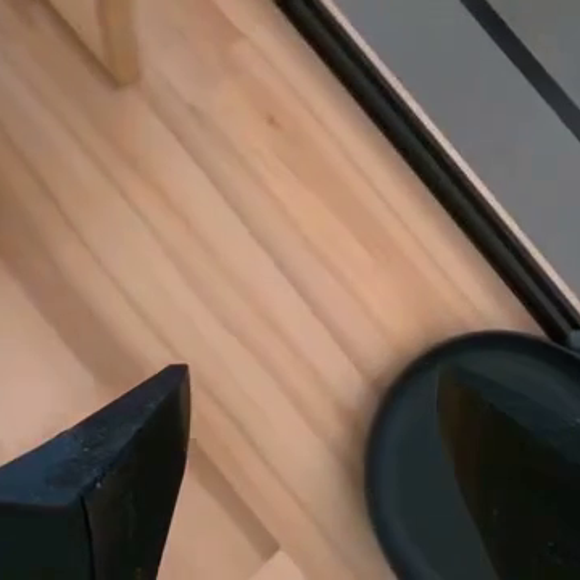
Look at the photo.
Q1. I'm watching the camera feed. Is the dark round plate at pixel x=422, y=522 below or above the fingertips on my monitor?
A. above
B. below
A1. B.

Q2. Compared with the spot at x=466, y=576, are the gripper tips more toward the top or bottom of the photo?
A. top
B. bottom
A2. A.

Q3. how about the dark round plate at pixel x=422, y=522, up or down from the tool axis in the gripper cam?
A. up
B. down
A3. B.

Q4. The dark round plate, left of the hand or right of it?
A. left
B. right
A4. B.

